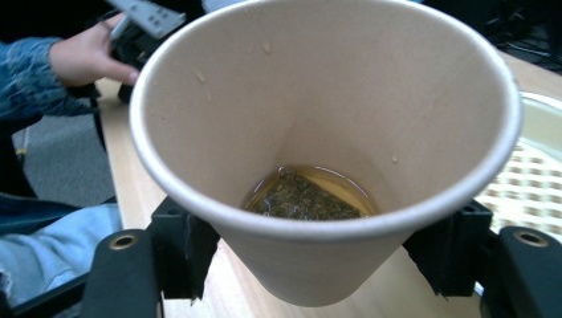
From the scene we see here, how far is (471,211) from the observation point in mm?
69

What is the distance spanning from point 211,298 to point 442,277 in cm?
21.7

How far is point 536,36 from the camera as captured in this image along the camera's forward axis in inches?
66.12

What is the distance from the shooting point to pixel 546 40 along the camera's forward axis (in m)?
1.609

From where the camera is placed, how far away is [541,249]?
0.198 feet

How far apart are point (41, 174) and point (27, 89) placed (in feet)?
3.839

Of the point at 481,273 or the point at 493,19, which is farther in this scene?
the point at 493,19

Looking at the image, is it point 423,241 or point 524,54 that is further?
point 524,54

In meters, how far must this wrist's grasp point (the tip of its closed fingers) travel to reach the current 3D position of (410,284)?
0.189

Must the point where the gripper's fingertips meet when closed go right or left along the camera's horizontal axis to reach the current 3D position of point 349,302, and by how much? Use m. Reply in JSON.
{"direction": "right", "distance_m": 0.047}

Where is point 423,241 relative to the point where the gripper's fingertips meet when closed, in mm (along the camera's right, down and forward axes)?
(31, 17, -32)

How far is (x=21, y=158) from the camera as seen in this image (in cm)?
134.1

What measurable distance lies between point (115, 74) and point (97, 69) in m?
0.023

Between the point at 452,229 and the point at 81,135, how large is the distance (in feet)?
5.592

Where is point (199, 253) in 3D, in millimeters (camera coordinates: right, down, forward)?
(-21, 25, 75)

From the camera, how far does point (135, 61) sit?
360 mm

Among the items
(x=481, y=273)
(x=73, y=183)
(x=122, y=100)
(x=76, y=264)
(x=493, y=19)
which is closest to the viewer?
(x=481, y=273)

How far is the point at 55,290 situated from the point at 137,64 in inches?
10.25

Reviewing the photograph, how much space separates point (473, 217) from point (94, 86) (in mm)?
491

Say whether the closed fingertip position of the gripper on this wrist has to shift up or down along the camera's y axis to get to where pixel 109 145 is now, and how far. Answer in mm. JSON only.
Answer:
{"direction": "up", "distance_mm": 25}

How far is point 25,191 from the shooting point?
43.9cm

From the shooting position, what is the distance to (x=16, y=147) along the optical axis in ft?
4.583

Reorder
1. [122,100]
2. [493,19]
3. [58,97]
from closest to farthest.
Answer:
[58,97]
[122,100]
[493,19]

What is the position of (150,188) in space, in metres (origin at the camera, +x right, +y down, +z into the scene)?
(-0.149, 0.034, 0.328)

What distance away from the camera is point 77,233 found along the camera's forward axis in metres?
0.345

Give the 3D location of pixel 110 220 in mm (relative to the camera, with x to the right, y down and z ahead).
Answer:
(-223, 81, 376)

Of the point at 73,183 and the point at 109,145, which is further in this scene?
the point at 73,183
